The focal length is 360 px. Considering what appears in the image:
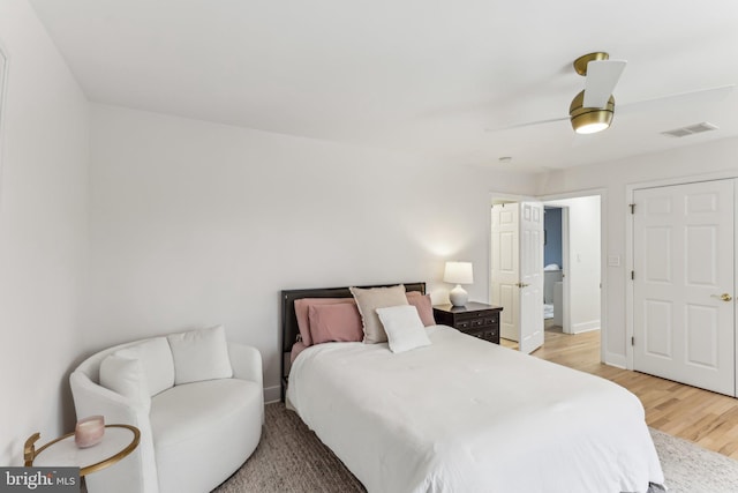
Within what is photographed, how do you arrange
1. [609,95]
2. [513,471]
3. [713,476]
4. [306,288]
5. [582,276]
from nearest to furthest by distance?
[513,471] < [609,95] < [713,476] < [306,288] < [582,276]

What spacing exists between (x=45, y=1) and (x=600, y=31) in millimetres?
2524

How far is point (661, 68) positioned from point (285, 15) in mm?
2130

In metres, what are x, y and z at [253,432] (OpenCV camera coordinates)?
(-0.77, 1.23, 2.37)

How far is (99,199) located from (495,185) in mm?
4259

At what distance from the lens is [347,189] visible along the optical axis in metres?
3.66

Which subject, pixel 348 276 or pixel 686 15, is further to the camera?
pixel 348 276

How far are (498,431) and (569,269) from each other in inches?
199

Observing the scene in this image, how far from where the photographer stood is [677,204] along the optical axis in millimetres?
3748

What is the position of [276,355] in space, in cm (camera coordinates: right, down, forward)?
(-85, 100, 327)

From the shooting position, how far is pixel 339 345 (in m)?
2.84

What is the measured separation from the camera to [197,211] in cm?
297

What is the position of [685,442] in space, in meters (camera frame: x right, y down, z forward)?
(2.30, 1.42, 2.59)

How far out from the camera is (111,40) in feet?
6.09

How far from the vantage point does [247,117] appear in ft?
9.52

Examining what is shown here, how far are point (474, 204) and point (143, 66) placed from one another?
3676 mm

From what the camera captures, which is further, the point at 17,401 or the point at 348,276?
the point at 348,276

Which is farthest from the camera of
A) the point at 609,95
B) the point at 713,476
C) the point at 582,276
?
the point at 582,276

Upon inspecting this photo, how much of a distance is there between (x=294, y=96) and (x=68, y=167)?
1.46 m

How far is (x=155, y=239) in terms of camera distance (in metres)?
2.81

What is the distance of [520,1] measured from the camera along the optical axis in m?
1.53

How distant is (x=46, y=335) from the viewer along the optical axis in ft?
6.02

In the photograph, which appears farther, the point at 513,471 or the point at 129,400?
the point at 129,400
